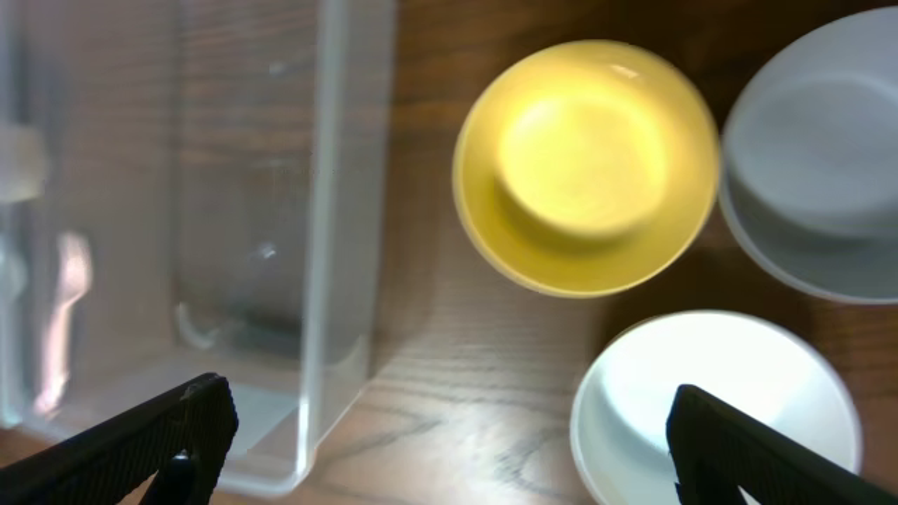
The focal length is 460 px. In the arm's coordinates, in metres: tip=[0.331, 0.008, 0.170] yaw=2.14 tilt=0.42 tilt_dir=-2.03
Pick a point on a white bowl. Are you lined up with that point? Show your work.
White bowl: pixel (721, 351)
Going straight down, the gripper lands at: (515, 287)
Error right in the picture ≈ 0.112 m
Error up in the picture ≈ -0.029 m
Picture right, in the arm's axes = (cos(yaw), sin(yaw)) = (cos(2.14), sin(2.14)) = (-0.539, 0.842)
Picture up, in the arm's axes = (-sin(yaw), cos(yaw)) = (-0.842, -0.539)
Move = error right * picture right + error up * picture up = 0.112 * (-0.539, 0.842) + (-0.029) * (-0.842, -0.539) = (-0.036, 0.110) m
Goal = tip + move = (0.331, 0.008) + (-0.036, 0.110) = (0.295, 0.118) m
Distance to move = sqrt((-0.036)^2 + 0.110^2) = 0.116 m
Lined up (within 0.02 m)? 0.116 >= 0.02, so no
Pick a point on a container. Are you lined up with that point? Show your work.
Container: pixel (194, 110)
Going straight down, the gripper lands at: (515, 287)
Error right in the picture ≈ -0.223 m
Error up in the picture ≈ 0.115 m
Picture right, in the arm's axes = (cos(yaw), sin(yaw)) = (cos(2.14), sin(2.14)) = (-0.539, 0.842)
Picture up, in the arm's axes = (-sin(yaw), cos(yaw)) = (-0.842, -0.539)
Move = error right * picture right + error up * picture up = -0.223 * (-0.539, 0.842) + 0.115 * (-0.842, -0.539) = (0.023, -0.250) m
Goal = tip + move = (0.331, 0.008) + (0.023, -0.250) = (0.354, -0.242) m
Distance to move = sqrt(0.023^2 + (-0.250)^2) = 0.251 m
Lined up (within 0.02 m)? 0.251 >= 0.02, so no
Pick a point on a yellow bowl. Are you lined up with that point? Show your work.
Yellow bowl: pixel (587, 170)
Going straight down, the gripper lands at: (515, 287)
Error right in the picture ≈ 0.040 m
Error up in the picture ≈ 0.068 m
Picture right, in the arm's axes = (cos(yaw), sin(yaw)) = (cos(2.14), sin(2.14)) = (-0.539, 0.842)
Picture up, in the arm's axes = (-sin(yaw), cos(yaw)) = (-0.842, -0.539)
Move = error right * picture right + error up * picture up = 0.040 * (-0.539, 0.842) + 0.068 * (-0.842, -0.539) = (-0.079, -0.003) m
Goal = tip + move = (0.331, 0.008) + (-0.079, -0.003) = (0.252, 0.005) m
Distance to move = sqrt((-0.079)^2 + (-0.003)^2) = 0.079 m
Lined up (within 0.02 m)? 0.079 >= 0.02, so no
